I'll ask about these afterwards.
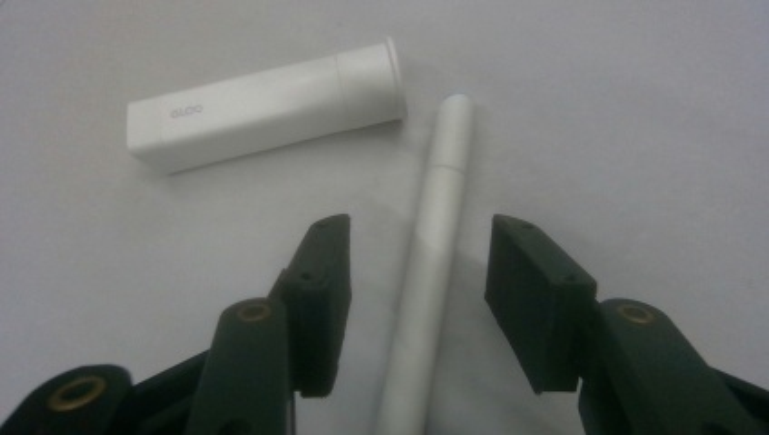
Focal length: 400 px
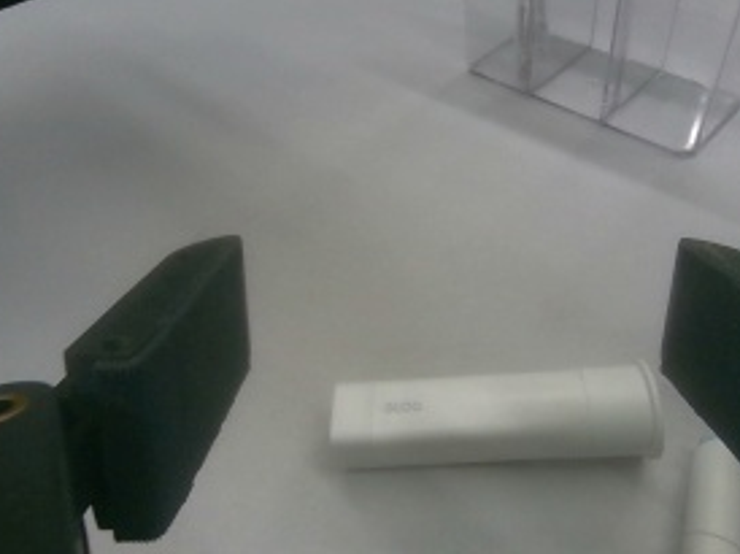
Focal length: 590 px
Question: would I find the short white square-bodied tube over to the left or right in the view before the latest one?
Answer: left

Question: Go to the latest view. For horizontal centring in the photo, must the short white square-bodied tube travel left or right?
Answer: left

